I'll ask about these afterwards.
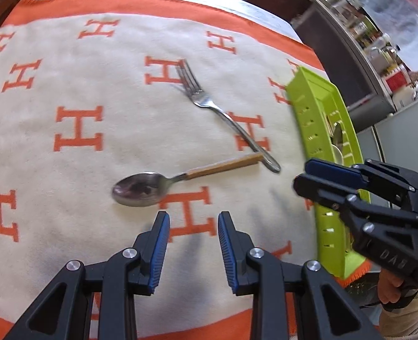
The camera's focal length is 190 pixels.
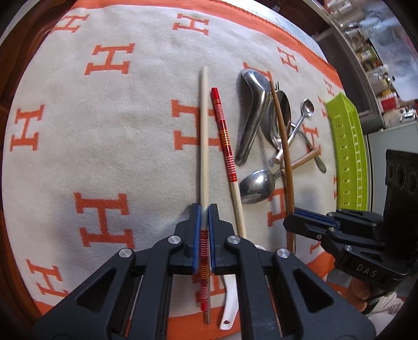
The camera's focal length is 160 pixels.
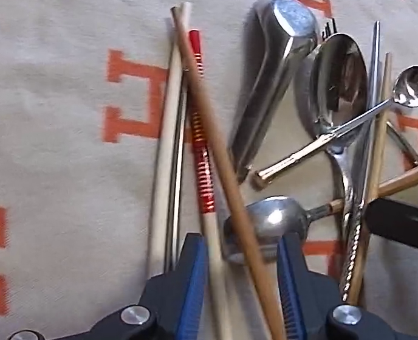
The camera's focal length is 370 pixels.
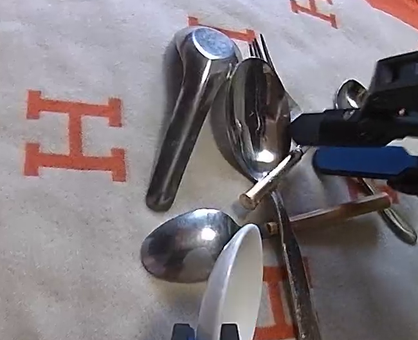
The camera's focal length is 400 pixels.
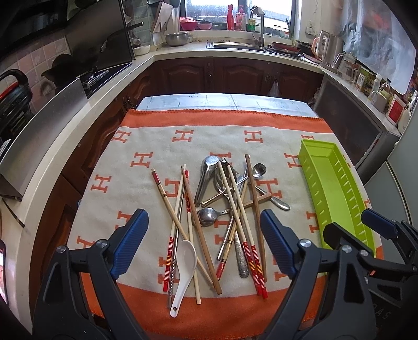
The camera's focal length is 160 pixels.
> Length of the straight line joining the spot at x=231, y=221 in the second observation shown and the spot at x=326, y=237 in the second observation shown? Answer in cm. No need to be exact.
9 cm.
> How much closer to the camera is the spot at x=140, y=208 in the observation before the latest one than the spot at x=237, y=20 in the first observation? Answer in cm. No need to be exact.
11 cm.
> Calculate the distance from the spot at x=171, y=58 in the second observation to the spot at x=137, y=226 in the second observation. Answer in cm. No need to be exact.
15 cm.
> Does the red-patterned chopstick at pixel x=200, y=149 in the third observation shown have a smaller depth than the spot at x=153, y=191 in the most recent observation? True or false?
True.
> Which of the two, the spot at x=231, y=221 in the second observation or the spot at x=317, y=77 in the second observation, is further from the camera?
The spot at x=317, y=77 in the second observation.
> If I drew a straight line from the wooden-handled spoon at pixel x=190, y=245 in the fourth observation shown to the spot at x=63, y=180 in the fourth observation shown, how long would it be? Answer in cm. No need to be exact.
6 cm.
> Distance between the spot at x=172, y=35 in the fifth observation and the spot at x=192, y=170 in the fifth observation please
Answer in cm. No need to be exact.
108 cm.
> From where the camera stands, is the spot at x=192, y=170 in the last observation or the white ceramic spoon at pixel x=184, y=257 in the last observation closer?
The white ceramic spoon at pixel x=184, y=257 in the last observation.
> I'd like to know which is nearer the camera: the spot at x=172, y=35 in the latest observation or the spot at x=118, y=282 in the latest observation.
The spot at x=118, y=282 in the latest observation.
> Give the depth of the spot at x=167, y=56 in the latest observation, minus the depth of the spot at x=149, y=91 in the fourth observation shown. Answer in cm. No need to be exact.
55 cm.
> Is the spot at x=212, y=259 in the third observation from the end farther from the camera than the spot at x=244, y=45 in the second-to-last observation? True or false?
False.
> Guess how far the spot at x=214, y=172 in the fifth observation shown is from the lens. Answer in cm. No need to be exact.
31 cm.
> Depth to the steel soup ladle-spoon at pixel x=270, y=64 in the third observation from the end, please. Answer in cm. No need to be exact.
17 cm.
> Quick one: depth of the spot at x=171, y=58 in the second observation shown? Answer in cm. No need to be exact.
13 cm.
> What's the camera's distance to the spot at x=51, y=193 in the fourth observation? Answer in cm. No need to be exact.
16 cm.
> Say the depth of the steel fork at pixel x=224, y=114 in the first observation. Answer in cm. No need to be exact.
19 cm.
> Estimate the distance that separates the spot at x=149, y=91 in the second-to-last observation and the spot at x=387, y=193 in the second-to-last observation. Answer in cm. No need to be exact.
16 cm.
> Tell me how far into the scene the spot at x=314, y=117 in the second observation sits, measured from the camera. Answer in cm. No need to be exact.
21 cm.
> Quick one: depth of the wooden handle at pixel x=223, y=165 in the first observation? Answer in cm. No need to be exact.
18 cm.
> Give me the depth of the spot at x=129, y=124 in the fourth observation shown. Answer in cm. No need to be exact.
18 cm.
